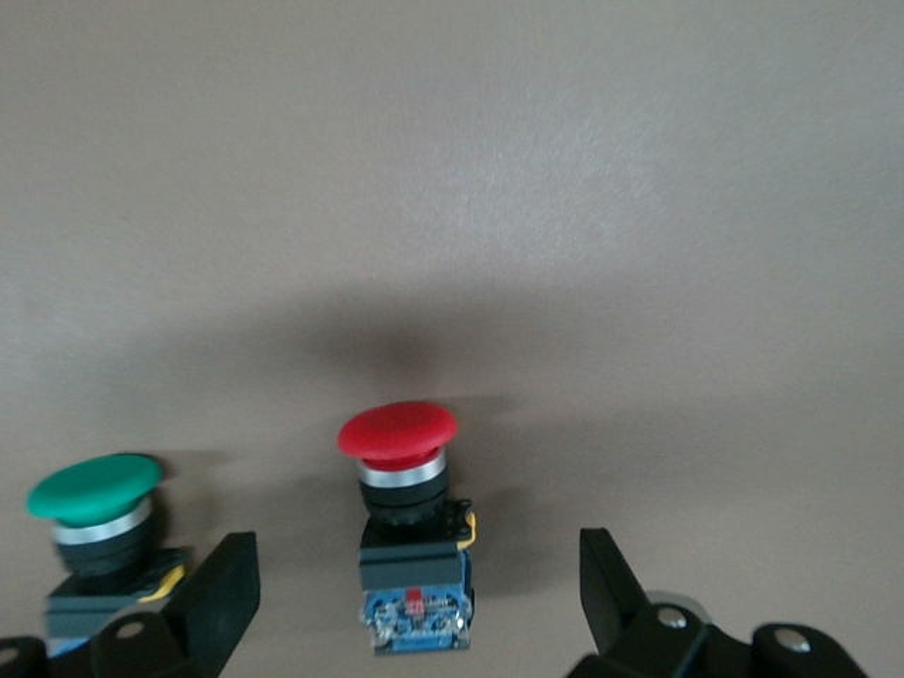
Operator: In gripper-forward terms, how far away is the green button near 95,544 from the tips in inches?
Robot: roughly 0.8 inches
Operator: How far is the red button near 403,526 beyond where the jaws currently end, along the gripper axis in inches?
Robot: roughly 0.9 inches
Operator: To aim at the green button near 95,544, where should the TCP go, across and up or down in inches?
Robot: left: 4.4 inches; down: 0.5 inches
